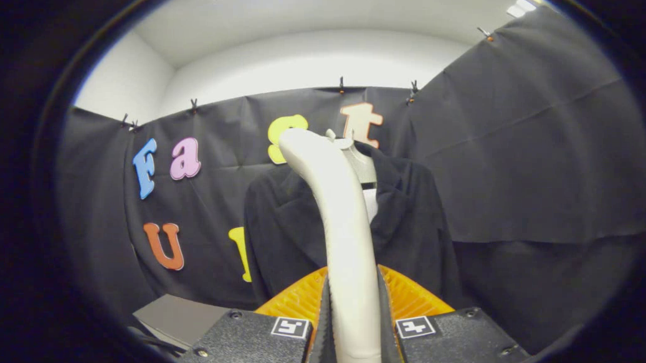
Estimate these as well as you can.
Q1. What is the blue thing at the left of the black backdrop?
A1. It is a blue letter F.

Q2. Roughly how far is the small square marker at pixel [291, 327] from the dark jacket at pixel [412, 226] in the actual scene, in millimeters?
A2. 346 millimetres

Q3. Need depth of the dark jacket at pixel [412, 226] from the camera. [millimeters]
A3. Its depth is about 351 millimetres.

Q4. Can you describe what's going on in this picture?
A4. A wide-angle camera looks past a gripper toward a dark garment hanging in front of black cloth. Colourful letters are attached to the cloth, and a long, smooth white curved object rises through the middle of the view. Pale walls and a ceiling show above the cloth.

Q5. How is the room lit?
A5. Brightly, with light from above.

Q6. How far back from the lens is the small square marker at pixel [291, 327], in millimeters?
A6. 62 millimetres.

